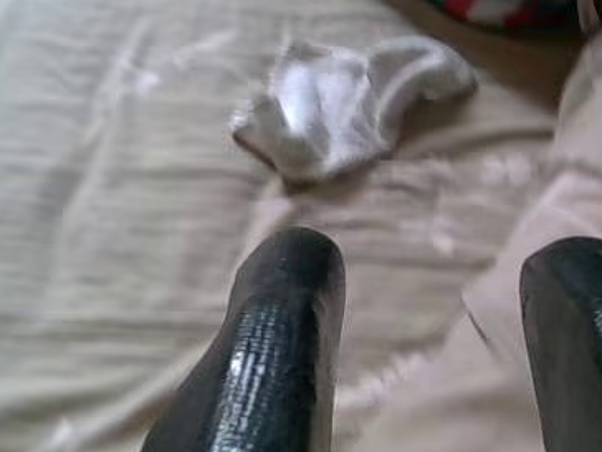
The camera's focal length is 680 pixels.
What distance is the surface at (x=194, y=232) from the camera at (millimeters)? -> 491 mm.
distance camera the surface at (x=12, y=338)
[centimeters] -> 43.8 cm.
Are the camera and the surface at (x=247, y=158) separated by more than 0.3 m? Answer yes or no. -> Yes.
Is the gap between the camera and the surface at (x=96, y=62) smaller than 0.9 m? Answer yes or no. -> Yes.
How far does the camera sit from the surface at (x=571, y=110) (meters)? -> 0.506 m.
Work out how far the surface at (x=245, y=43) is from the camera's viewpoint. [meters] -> 0.633 m.
